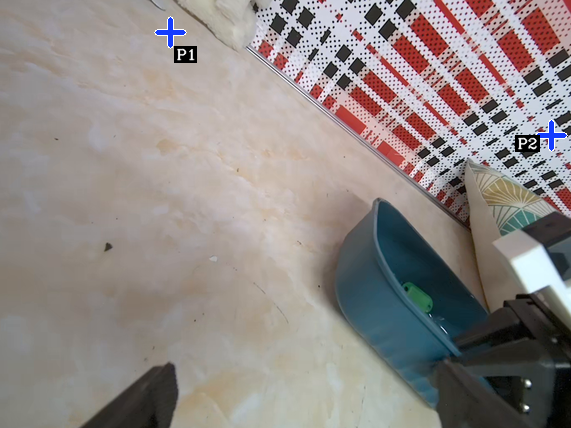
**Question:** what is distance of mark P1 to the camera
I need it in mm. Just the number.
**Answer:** 352

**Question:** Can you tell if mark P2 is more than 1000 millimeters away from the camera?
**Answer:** No.

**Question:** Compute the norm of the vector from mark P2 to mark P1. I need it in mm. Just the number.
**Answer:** 656

